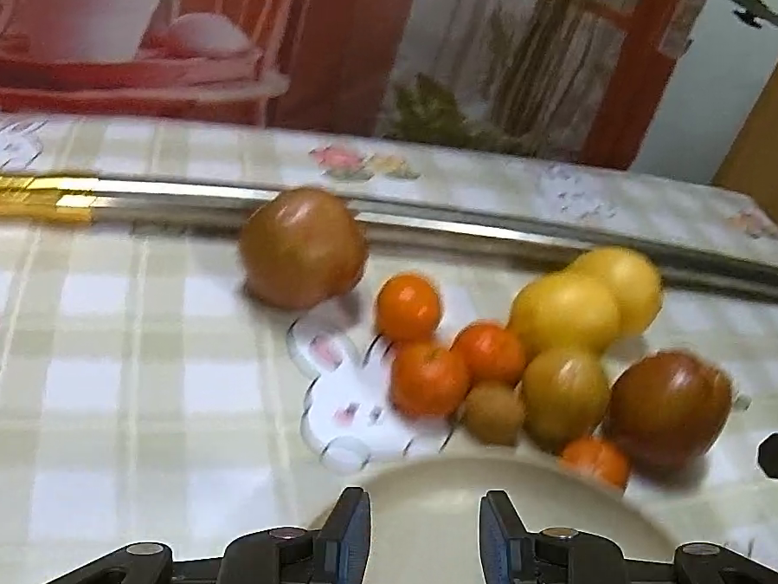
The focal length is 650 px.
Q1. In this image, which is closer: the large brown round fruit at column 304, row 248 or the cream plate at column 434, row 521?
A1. the cream plate

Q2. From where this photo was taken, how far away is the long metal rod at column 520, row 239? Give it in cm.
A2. 41.9 centimetres

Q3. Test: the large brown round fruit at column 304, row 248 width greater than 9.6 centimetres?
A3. nope

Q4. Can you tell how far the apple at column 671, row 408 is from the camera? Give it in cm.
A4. 30.5 centimetres

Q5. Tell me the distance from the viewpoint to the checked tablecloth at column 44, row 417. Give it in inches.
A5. 9.7 inches

